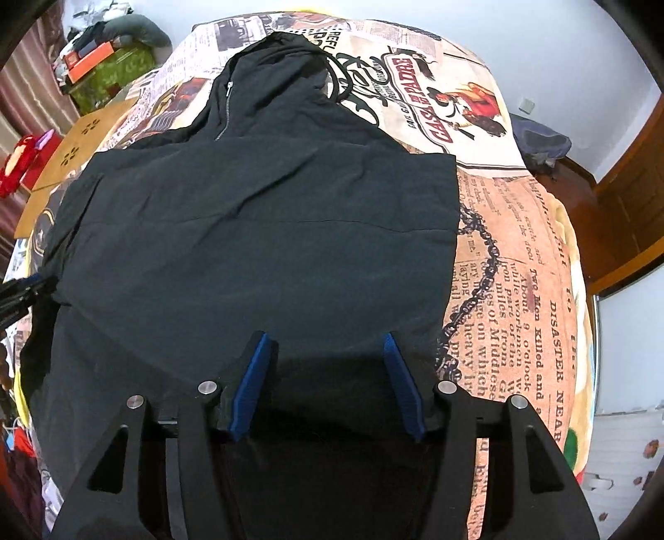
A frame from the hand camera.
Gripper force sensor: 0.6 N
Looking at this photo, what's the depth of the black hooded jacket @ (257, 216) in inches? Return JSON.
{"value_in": 7.4}

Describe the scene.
A dark hooded garment is spread out on a bed with a newspaper-print cover, and black gripper jaws with blue pads reach in from the bottom. Boxes, bags and a curtain are at the left, with a pale wall behind and brown flooring at the right.

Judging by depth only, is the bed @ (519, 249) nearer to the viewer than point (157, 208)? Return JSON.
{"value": true}

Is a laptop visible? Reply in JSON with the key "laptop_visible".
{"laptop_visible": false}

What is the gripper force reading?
The gripper force sensor reads 0.6 N.

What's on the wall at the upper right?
A small white switch or socket plate

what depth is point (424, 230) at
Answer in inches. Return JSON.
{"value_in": 6.9}

